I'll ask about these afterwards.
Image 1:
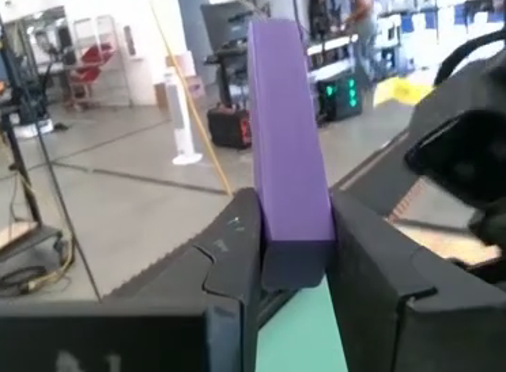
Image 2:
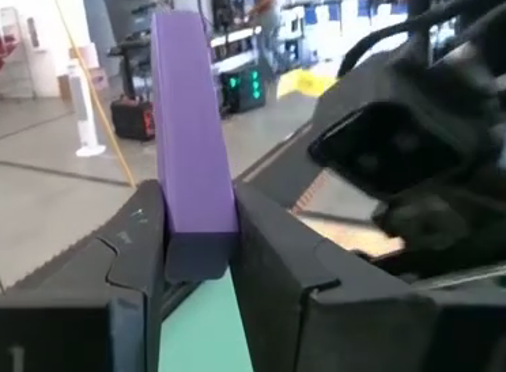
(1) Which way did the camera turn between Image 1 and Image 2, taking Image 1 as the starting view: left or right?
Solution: right
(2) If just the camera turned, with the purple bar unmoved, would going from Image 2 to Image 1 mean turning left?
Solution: yes
